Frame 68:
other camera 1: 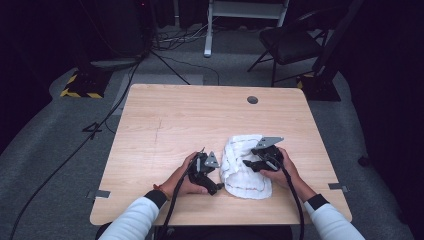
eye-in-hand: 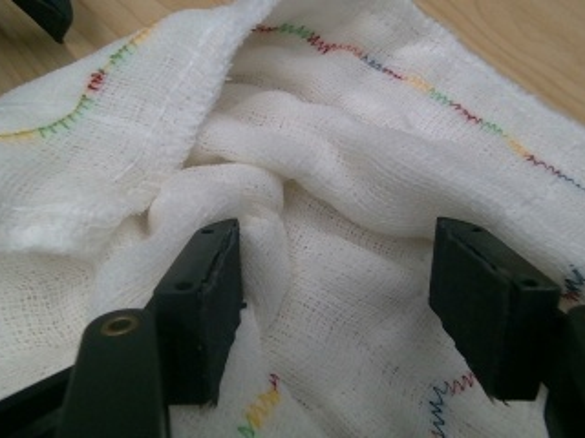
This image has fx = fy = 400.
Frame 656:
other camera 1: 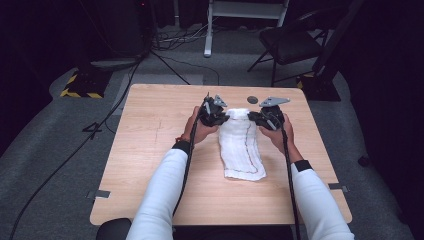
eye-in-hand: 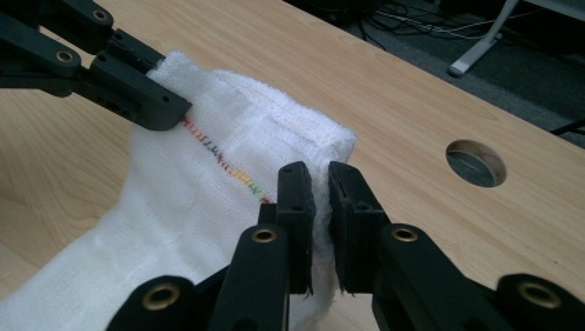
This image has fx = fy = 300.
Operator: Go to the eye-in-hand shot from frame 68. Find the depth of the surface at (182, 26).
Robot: 125 mm
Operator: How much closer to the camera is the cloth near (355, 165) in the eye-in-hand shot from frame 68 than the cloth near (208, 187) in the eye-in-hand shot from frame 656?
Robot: 32 mm
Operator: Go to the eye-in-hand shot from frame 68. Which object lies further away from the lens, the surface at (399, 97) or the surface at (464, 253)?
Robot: the surface at (399, 97)
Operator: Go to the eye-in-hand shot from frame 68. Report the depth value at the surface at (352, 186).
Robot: 101 mm
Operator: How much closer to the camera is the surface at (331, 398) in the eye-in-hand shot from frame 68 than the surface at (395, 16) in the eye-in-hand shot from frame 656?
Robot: 1604 mm
